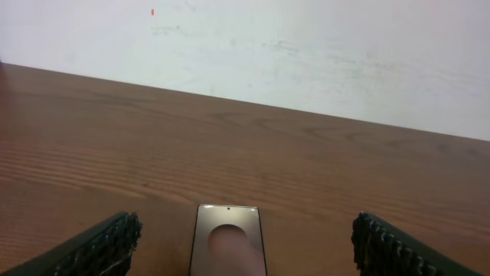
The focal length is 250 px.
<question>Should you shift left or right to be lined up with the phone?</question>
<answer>left</answer>
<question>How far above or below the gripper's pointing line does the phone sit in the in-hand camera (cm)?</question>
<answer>15.4 down</answer>
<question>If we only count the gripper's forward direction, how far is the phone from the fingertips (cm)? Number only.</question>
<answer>11.2</answer>
